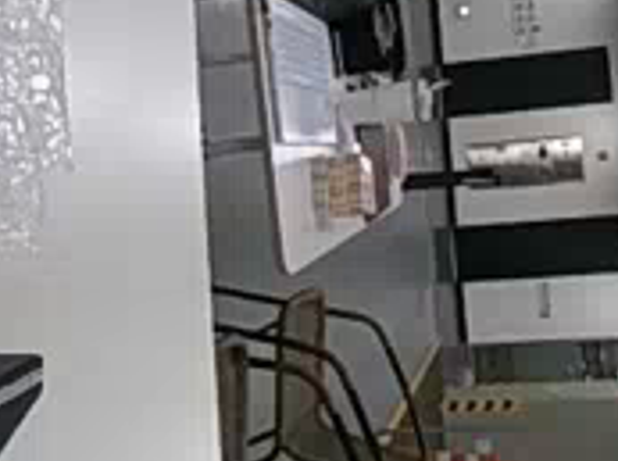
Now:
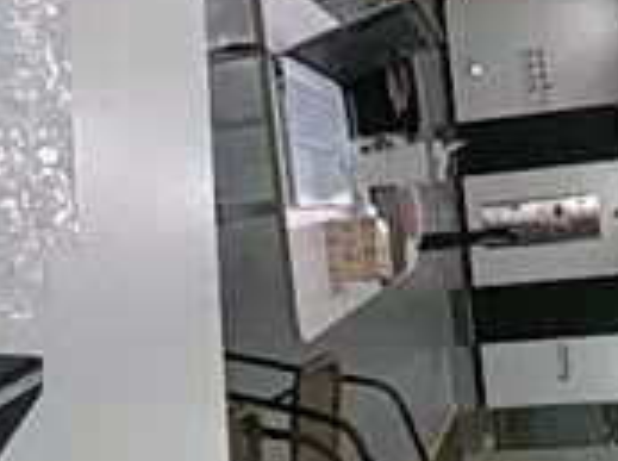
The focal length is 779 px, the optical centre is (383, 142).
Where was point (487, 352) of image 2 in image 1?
[469, 289]
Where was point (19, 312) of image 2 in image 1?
[17, 231]
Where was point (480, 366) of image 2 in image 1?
[462, 303]
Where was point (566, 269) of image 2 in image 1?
[549, 211]
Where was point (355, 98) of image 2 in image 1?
[341, 36]
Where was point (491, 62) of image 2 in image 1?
[478, 3]
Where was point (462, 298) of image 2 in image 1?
[446, 237]
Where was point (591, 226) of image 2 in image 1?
[574, 169]
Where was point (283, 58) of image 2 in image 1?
out of view
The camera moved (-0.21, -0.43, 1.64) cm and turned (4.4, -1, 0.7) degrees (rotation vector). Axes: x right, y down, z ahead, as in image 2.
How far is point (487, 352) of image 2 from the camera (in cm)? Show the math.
Match in image 1: (469, 289)
Lens distortion: small
Without the rotation = (469, 289) rotated by (-4.4, 1, -0.7) degrees = (487, 351)
Disparity in y = 351 - 352 = -1 px, too small to triangulate
Depth: about 821.7 cm
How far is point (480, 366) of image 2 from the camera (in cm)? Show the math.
Match in image 1: (462, 303)
Lens distortion: small
Without the rotation = (462, 303) rotated by (-4.4, 1, -0.7) degrees = (480, 366)
Disparity in x = 480 - 480 = 0 px, too small to triangulate
Depth: about 822.8 cm
